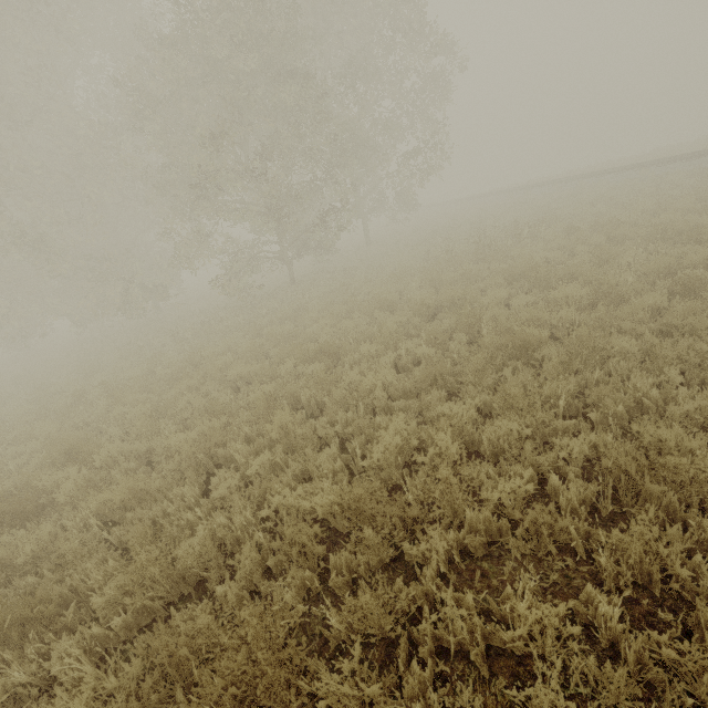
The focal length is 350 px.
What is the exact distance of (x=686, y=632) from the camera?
8.23ft

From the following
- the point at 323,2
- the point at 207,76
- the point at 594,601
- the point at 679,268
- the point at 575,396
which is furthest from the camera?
the point at 323,2

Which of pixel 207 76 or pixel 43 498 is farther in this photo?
pixel 207 76

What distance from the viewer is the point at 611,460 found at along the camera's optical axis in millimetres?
3223

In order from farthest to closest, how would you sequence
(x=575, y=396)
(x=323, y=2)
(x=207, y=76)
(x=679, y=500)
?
(x=323, y=2) → (x=207, y=76) → (x=575, y=396) → (x=679, y=500)

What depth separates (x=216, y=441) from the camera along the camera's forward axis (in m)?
5.93

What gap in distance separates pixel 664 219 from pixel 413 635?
12869 millimetres

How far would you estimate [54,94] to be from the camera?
14.4 m

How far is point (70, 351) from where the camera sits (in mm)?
18250

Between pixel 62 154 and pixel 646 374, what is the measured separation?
21.3 metres

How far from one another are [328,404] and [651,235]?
980 centimetres

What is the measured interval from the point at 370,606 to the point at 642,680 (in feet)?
6.07

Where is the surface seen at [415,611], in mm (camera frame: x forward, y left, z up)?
(2945, -511, -2140)

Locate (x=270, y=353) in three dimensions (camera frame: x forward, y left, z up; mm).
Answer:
(9734, 2297, 15)

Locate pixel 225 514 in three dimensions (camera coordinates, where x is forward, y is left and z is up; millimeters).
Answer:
(4551, 1657, -2069)

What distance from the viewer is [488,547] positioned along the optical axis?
346 cm

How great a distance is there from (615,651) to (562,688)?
48 centimetres

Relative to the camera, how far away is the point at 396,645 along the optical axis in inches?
115

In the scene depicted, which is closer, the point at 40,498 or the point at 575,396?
the point at 575,396

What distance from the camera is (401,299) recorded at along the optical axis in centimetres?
1201

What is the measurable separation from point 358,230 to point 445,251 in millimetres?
29512

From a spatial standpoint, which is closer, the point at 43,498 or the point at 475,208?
the point at 43,498
